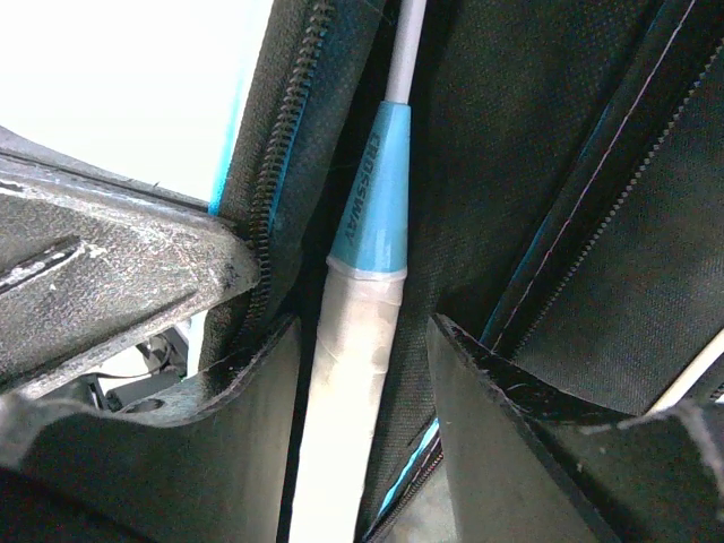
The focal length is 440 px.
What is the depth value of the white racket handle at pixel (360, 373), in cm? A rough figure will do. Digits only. 13
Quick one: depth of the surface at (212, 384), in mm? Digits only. 87
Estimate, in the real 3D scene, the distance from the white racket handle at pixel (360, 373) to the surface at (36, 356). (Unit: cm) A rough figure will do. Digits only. 8
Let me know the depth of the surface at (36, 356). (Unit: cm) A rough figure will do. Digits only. 10
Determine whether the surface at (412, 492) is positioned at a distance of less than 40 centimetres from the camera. Yes.
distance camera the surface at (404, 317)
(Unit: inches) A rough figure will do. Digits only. 6
